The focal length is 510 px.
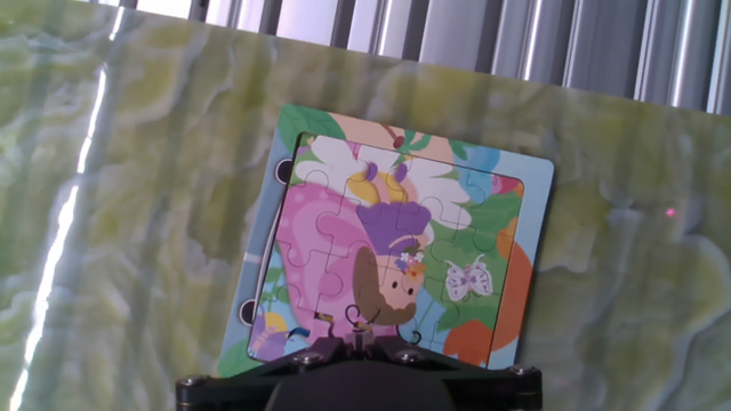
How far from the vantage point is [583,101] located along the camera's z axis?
0.279 metres

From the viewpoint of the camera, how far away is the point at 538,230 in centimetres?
27.0

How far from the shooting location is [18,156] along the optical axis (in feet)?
0.936

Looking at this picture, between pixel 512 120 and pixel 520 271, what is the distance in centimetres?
8.1

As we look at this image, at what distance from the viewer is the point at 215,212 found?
0.919 feet

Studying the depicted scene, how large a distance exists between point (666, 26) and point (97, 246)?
1.088 feet

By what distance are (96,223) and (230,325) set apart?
3.65 inches

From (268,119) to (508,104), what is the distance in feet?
0.429

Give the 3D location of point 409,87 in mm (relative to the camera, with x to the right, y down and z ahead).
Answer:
(22, -62, 282)

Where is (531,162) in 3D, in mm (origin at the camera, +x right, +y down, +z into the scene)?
(86, -20, 273)

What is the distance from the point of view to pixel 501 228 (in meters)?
0.271

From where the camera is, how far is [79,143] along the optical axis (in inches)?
11.21

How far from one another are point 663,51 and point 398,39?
5.67 inches

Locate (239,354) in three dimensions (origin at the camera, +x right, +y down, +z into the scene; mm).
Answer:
(-68, 81, 271)

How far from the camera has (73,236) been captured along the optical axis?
28.1 centimetres

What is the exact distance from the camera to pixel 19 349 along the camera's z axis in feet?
0.914

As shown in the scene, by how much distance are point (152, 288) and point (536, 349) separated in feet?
0.677

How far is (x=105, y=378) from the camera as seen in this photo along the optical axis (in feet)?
0.906
